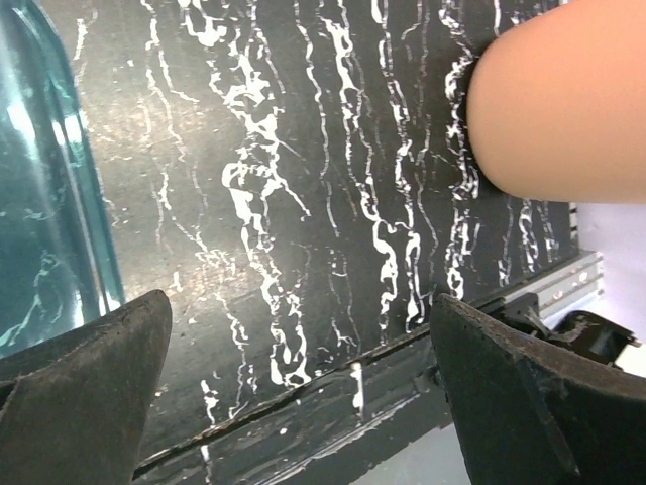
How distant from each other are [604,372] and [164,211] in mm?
307

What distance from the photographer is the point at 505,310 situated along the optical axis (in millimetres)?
585

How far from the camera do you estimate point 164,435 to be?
1.128 ft

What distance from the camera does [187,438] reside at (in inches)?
13.99

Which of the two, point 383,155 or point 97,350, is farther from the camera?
point 383,155

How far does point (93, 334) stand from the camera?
3.87 inches

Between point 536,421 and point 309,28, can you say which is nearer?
point 536,421

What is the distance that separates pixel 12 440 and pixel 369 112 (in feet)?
1.365

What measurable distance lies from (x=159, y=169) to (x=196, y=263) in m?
0.079

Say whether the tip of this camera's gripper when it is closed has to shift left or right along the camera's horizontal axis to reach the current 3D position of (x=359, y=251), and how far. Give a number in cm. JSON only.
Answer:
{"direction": "right", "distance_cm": 4.5}

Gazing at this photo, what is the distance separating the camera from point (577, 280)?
70.5cm

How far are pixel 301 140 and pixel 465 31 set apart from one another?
26.5 centimetres

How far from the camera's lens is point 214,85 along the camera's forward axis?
0.346m

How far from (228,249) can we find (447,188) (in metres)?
0.277

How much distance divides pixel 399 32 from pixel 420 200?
0.576 ft

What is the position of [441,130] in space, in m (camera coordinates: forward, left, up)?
(0.500, -0.134, 0.126)

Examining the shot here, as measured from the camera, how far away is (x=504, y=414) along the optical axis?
0.095m

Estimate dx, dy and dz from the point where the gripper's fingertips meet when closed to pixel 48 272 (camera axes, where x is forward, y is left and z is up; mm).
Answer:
(140, 179, -1)

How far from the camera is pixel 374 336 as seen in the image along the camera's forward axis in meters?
0.466

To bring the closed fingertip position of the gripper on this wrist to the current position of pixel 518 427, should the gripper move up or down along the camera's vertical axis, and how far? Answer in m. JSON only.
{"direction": "down", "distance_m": 0.019}

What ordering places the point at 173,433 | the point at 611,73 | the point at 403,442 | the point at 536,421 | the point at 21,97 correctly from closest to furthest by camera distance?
the point at 536,421 → the point at 21,97 → the point at 173,433 → the point at 611,73 → the point at 403,442

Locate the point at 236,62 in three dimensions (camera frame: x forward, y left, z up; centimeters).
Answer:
(35.5, 7.1, 14.7)

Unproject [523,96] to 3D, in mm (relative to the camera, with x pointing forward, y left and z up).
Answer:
(451, -204, 149)

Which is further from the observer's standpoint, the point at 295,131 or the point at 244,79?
the point at 295,131

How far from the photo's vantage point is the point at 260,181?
0.376 meters

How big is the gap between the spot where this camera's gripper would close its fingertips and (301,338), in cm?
27.3

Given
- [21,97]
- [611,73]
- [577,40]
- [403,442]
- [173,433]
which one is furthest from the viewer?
[403,442]
